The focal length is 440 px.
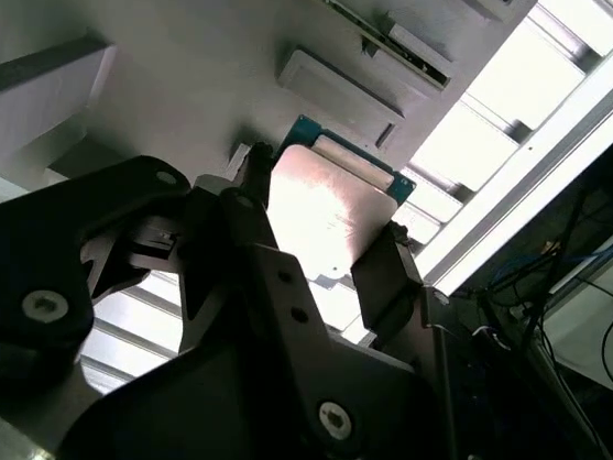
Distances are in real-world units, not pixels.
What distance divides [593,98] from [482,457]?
0.654 feet

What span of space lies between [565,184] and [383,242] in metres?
0.14

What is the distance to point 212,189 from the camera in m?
0.11

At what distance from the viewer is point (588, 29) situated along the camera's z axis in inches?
7.56

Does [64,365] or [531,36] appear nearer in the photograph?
[64,365]

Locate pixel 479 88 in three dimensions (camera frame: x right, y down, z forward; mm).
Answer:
(80, -65, 205)

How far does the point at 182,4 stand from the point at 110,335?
213 millimetres

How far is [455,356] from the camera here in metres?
0.09

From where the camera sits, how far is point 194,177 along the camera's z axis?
0.22m

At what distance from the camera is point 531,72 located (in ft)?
0.66

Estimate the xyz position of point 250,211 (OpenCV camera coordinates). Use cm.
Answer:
(-1.4, -0.4, 10.5)

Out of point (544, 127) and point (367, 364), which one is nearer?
point (367, 364)

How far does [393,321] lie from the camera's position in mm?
128

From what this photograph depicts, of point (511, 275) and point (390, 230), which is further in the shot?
point (511, 275)

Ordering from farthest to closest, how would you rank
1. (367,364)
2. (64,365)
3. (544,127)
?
(544,127) → (367,364) → (64,365)

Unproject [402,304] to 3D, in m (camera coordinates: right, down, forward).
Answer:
(0.028, 0.022, 0.129)

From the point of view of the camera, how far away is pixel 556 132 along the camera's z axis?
0.710 ft

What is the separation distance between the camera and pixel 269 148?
0.472 feet

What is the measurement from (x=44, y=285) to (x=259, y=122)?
15.4cm

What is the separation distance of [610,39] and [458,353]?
179 mm

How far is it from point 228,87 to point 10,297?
0.16 meters

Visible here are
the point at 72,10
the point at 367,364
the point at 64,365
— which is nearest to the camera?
the point at 64,365

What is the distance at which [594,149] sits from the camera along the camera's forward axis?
220 millimetres
